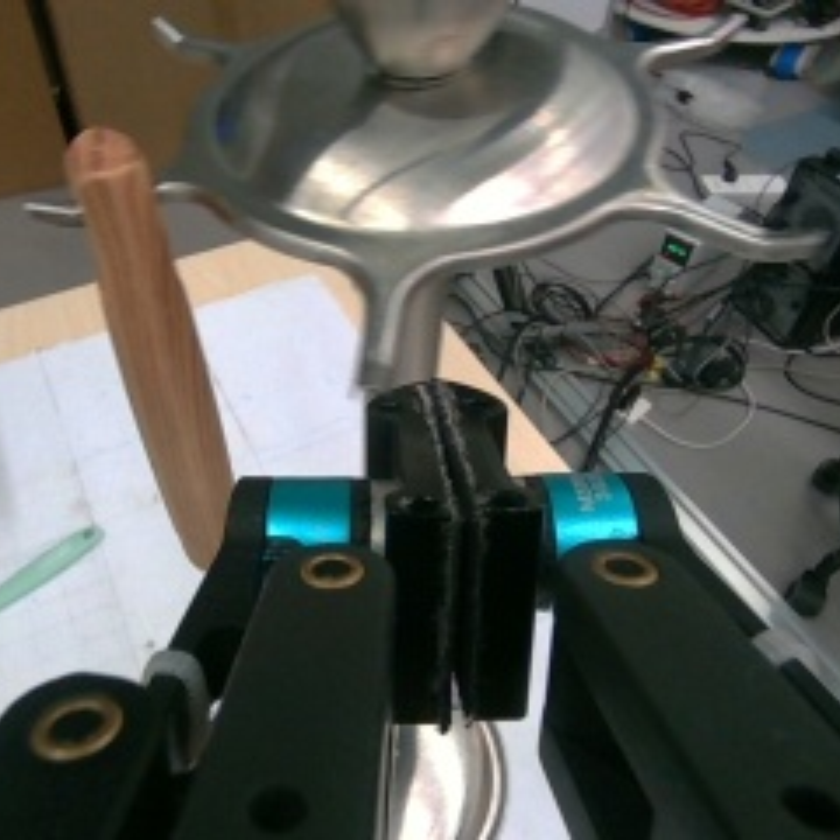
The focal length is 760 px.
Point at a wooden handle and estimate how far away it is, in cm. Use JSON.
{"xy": [145, 306], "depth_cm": 12.8}
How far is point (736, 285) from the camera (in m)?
1.586
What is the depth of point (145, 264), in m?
0.125
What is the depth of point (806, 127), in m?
2.120
